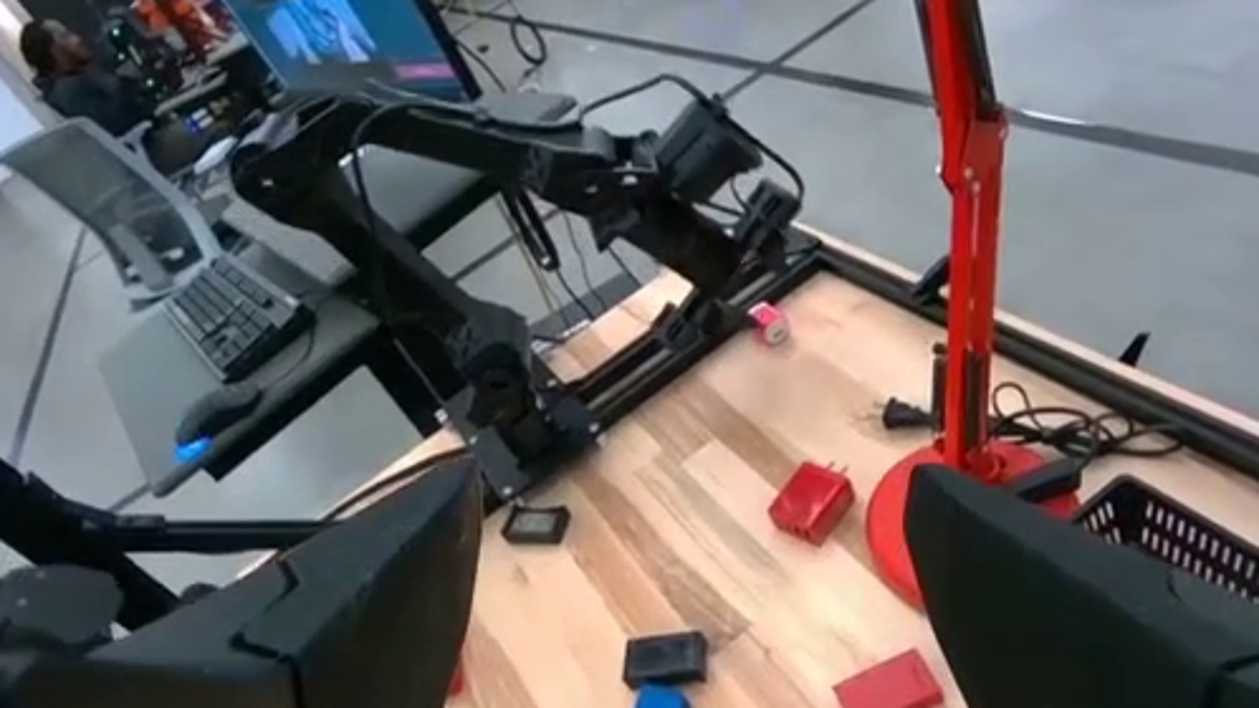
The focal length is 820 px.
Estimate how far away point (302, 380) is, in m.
1.086
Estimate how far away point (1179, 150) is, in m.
2.148
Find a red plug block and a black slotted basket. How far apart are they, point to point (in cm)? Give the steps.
Red plug block: pixel (812, 501), depth ≈ 65.5 cm
Black slotted basket: pixel (1133, 514), depth ≈ 53.1 cm
Gap in the image plane ≈ 18.2 cm
Depth gap = 65.5 − 53.1 = 12.4 cm
Total distance = √(gap in the image plane² + depth gap²) = √(18.2² + 12.4²) = 22.0 cm
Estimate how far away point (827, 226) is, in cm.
254.2
